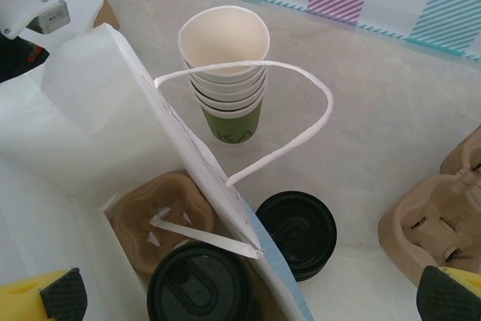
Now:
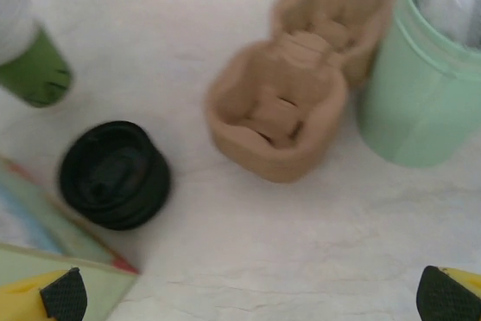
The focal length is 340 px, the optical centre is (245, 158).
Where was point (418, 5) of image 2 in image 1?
out of view
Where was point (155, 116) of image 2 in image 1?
[317, 182]
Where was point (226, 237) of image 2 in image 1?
[360, 313]
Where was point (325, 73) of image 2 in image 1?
out of view
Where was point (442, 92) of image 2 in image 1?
out of view
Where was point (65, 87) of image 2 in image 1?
[252, 134]
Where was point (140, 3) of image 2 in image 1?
[319, 67]
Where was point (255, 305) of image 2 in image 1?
out of view
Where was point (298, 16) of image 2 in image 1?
[479, 155]
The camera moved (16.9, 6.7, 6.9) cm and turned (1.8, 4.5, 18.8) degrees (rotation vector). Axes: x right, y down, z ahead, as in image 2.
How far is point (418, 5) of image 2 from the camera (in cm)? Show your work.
In image 1: out of view, so can't triangulate
Depth ≈ 22.5 cm
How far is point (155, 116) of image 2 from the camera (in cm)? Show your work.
In image 1: (317, 182)
Lens distortion: small
Without the rotation = (317, 182) rotated by (-1.8, -4.5, -18.8) degrees = (296, 172)
Parallax in x = 296 − 155 = 141 px
Pixels from centre = 296 − 245 = 51 px
Depth = (focal length × move right − pixels from centre × move ahead) ÷ parallax = (340 × 16.9 − 51 × 6.9) ÷ 141 = (5746 − 351.9) ÷ 141 = 5394.1 ÷ 141 = 38.3 cm
